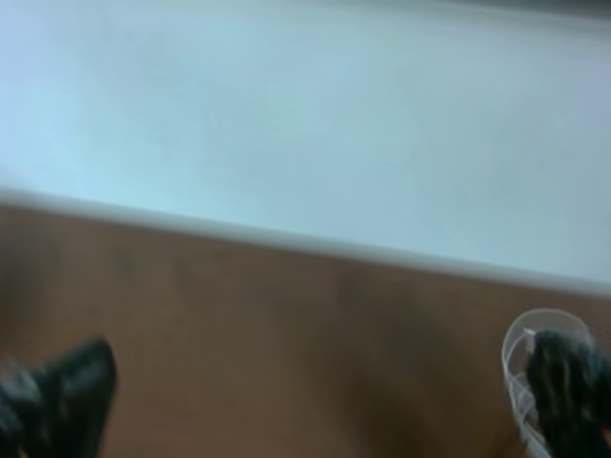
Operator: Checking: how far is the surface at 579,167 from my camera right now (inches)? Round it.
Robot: roughly 21 in
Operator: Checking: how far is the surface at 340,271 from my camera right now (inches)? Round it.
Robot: roughly 25 in
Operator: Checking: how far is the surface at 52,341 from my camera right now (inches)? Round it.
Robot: roughly 20 in
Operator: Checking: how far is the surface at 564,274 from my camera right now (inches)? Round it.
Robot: roughly 26 in
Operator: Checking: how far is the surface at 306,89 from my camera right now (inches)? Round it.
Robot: roughly 20 in
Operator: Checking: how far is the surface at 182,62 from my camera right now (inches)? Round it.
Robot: roughly 21 in
